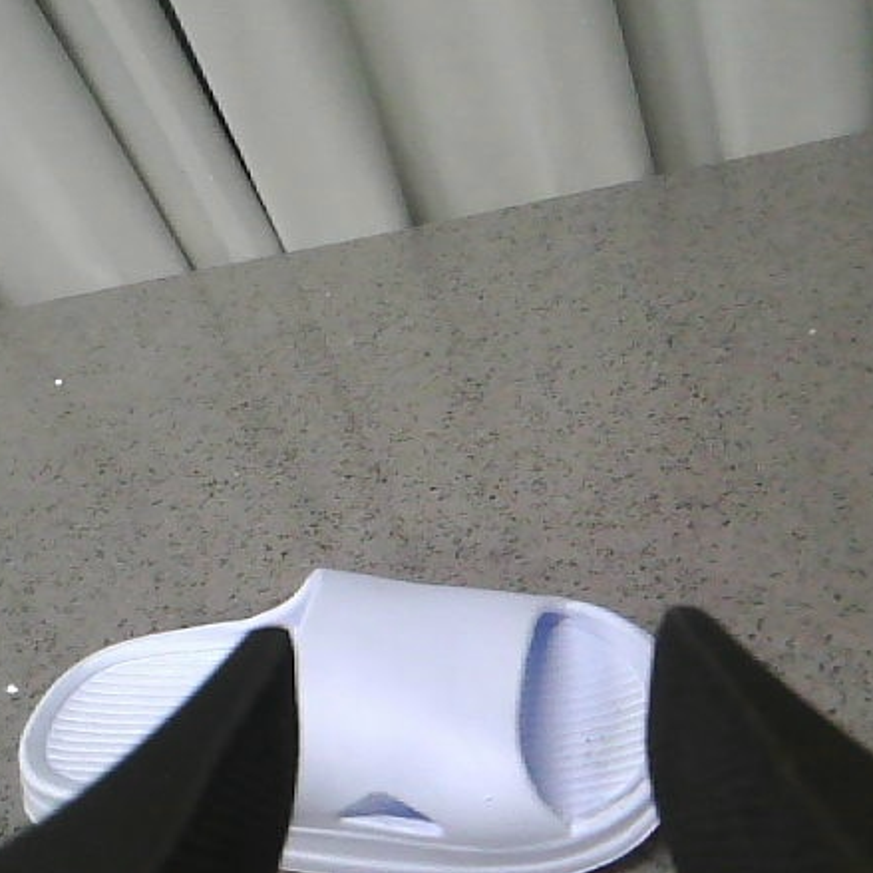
To be level with the slipper near <474, 716>, the gripper must still advance 145 millimetres.
In the gripper's frame, the slipper near <474, 716> sits relative to its pointing line, up or down, at 115 millimetres down.
